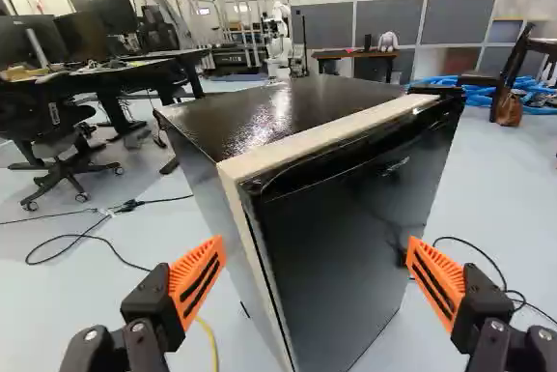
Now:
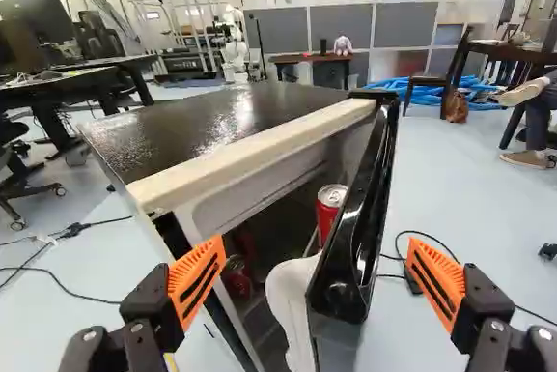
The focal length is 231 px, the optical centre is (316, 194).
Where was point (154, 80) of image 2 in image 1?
[203, 74]
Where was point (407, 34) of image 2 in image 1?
[459, 30]
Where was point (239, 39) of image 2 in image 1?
[285, 34]
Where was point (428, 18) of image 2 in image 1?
[483, 14]
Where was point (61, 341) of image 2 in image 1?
[114, 303]
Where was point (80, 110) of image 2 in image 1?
[139, 98]
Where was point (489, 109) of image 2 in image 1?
[547, 114]
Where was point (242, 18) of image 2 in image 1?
[289, 14]
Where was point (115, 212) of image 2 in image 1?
[167, 192]
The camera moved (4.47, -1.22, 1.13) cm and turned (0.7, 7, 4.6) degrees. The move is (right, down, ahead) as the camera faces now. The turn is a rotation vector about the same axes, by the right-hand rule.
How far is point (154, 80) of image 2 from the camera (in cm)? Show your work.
Same point in image 1: (203, 74)
Lens distortion: small
Without the rotation = (203, 74) rotated by (-0.7, -7, -4.6) degrees = (156, 80)
Parallax in x = 156 - 154 = 2 px, too small to triangulate
Depth by eye ≈ 528.5 cm
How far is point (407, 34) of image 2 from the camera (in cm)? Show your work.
Same point in image 1: (459, 30)
Lens distortion: small
Without the rotation = (459, 30) rotated by (-0.7, -7, -4.6) degrees = (409, 35)
Parallax in x = 409 - 407 = 2 px, too small to triangulate
Depth by eye ≈ 319.3 cm
